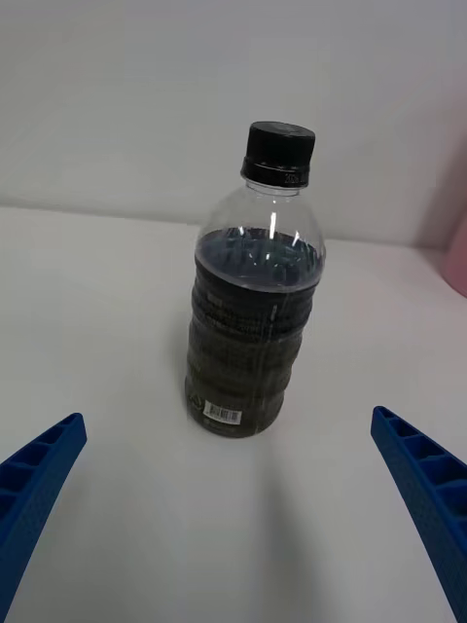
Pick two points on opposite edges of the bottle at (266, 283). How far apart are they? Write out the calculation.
Real size ≈ 6.5 cm
Edge pixels: (194, 261), (313, 297)
Size in the image = √((313 - 194)² + (297 - 261)²) = 124 px
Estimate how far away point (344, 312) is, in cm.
38.3
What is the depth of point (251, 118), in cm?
43.2
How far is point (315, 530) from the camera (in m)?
0.198
